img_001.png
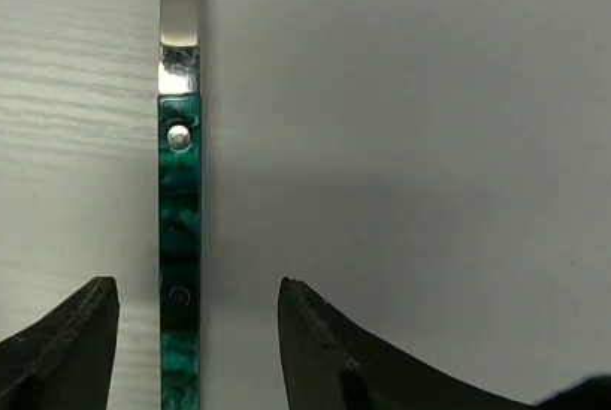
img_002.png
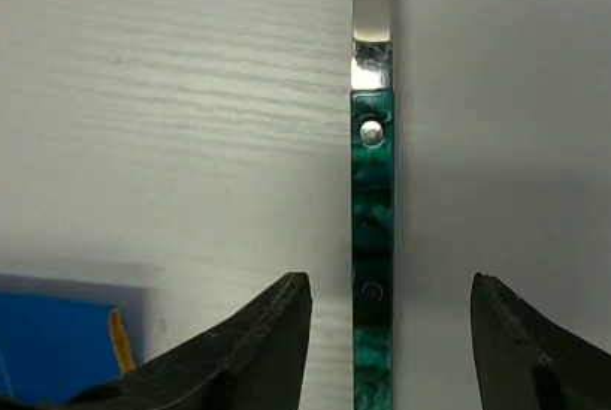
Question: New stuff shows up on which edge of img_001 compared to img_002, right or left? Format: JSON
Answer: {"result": "right"}

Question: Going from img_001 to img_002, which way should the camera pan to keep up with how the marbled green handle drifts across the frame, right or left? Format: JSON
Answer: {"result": "right"}

